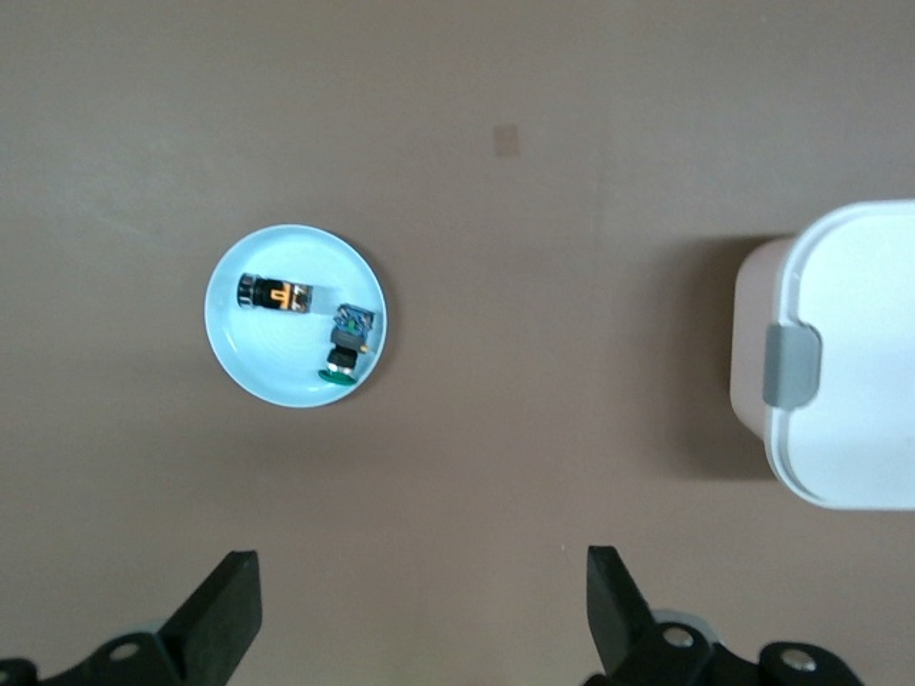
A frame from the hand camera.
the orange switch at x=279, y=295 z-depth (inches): 21.0
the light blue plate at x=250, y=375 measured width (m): 0.186
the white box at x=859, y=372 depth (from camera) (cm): 40.5
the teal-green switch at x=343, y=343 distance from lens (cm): 54.3
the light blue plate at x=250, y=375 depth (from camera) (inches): 22.9
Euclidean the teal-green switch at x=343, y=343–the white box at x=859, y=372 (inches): 17.0
